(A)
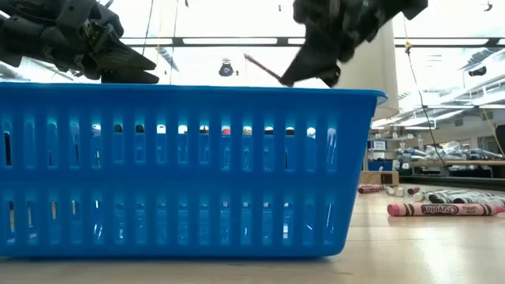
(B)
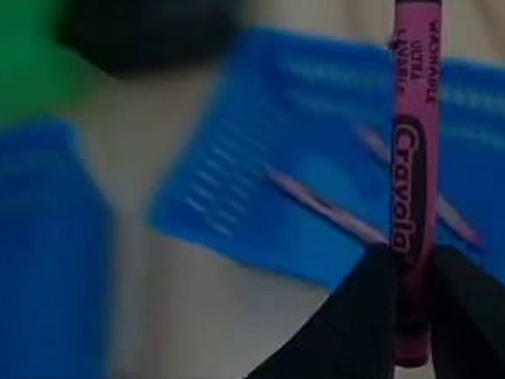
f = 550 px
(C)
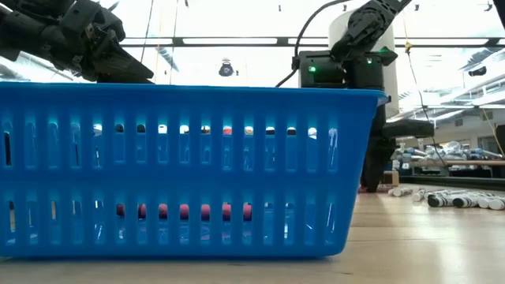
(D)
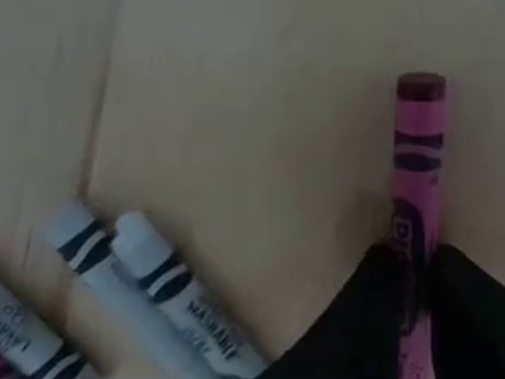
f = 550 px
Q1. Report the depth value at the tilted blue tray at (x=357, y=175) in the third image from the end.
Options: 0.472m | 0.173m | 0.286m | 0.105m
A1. 0.286m

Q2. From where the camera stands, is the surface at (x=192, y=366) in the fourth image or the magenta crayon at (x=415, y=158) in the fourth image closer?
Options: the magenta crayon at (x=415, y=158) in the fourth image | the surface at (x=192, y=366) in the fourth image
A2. the magenta crayon at (x=415, y=158) in the fourth image

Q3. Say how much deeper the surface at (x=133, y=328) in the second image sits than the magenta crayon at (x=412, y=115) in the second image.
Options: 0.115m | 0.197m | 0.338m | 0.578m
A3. 0.197m

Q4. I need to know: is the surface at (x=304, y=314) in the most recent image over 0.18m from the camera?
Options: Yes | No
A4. No

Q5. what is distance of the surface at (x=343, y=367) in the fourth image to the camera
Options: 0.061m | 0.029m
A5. 0.061m

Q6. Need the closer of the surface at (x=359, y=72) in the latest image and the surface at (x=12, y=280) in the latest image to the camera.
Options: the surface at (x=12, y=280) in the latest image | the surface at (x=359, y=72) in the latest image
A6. the surface at (x=359, y=72) in the latest image

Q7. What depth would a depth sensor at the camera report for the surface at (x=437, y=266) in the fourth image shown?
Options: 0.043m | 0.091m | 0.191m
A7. 0.091m

